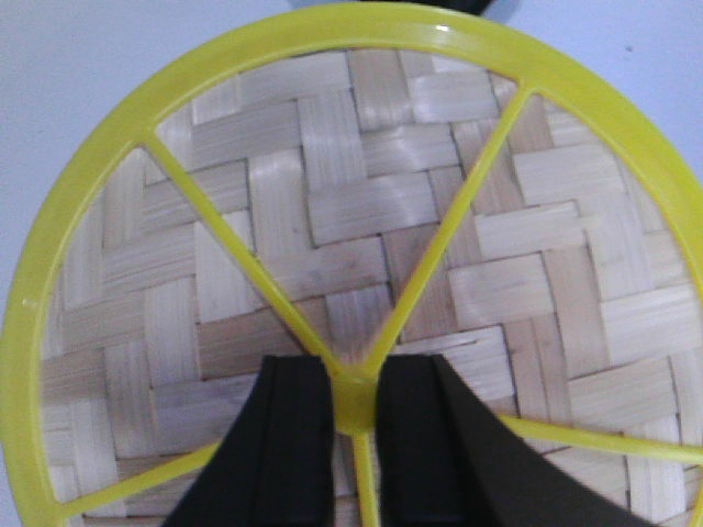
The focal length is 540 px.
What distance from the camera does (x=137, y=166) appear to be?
155 millimetres

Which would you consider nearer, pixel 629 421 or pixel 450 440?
pixel 450 440

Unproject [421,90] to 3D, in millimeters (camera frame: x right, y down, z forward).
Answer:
(21, -46, 157)

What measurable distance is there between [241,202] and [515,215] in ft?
0.25

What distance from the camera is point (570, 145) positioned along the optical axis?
0.16m

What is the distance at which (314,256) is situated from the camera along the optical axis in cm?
14.2

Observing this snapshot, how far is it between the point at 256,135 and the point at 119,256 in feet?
0.17

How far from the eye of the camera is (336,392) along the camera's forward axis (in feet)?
0.40

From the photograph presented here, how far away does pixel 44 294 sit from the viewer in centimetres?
15.0

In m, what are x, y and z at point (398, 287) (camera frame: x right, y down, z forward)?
(0.013, 0.009, 0.139)

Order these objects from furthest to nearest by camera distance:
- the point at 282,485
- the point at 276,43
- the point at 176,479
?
the point at 276,43 > the point at 176,479 > the point at 282,485

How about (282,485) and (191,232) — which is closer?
(282,485)

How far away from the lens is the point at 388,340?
0.14m

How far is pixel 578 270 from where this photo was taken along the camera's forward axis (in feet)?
0.48

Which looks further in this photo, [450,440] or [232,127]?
[232,127]

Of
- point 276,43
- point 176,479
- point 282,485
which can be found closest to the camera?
point 282,485

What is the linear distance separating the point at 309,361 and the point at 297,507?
36 millimetres

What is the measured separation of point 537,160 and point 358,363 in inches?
3.01

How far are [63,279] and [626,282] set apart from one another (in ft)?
0.51

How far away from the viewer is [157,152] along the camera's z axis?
0.15m

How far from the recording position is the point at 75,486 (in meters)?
0.14

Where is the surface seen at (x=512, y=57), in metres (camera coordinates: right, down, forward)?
(0.048, -0.056, 0.158)

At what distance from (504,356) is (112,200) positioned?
4.54 inches
